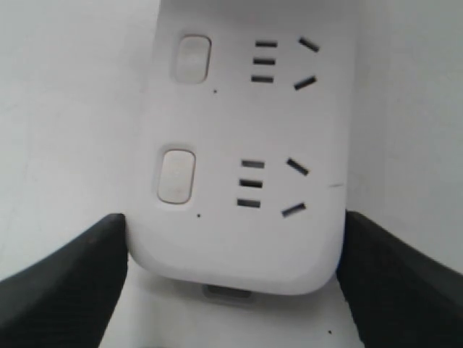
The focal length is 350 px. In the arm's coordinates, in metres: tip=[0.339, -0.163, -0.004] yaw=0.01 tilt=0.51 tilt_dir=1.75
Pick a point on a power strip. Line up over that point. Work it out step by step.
Power strip: at (246, 239)
Going straight down, the gripper lands at: (235, 253)
Offset right in the image ~ 0.004 m
Offset up in the image ~ 0.006 m
Image right, in the arm's axes = (cos(yaw), sin(yaw)) = (cos(0.01), sin(0.01)) = (1.000, 0.010)
Image up, in the arm's axes = (-sin(yaw), cos(yaw)) = (-0.010, 1.000)
Move = offset right * image right + offset up * image up = 0.004 * (1.000, 0.010) + 0.006 * (-0.010, 1.000) = (0.004, 0.006) m
New position = tip + move = (0.339, -0.163) + (0.004, 0.006) = (0.343, -0.157) m
Distance to move = sqrt(0.004**2 + 0.006**2) = 0.007 m
Lined up before the move (within 0.02 m)? 0.007 < 0.02, so yes
